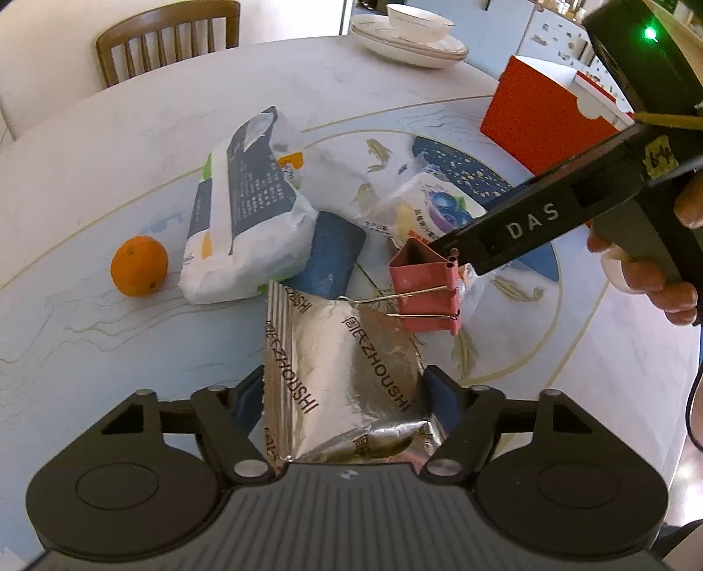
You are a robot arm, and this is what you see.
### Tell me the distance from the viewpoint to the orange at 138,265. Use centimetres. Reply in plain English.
About 13.9 centimeters from the camera.

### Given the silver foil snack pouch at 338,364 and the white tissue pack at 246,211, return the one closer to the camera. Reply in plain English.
The silver foil snack pouch, I think.

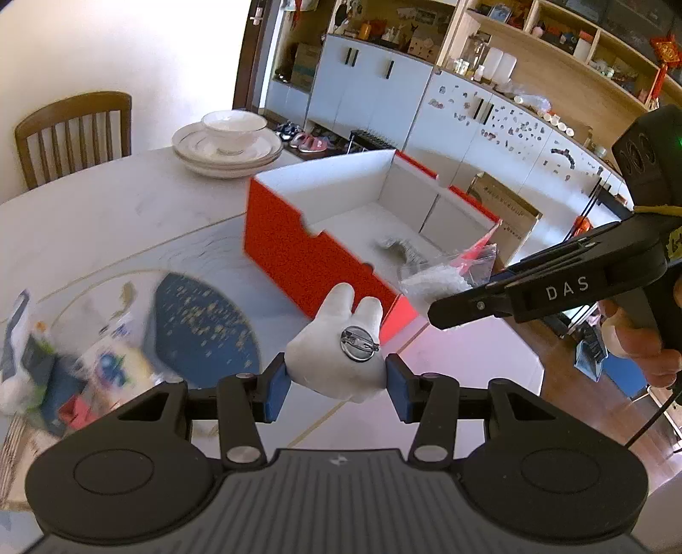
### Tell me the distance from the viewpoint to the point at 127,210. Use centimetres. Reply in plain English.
About 38.2 centimeters from the camera.

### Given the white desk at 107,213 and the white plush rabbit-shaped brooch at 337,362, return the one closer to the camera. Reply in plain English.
The white plush rabbit-shaped brooch, I think.

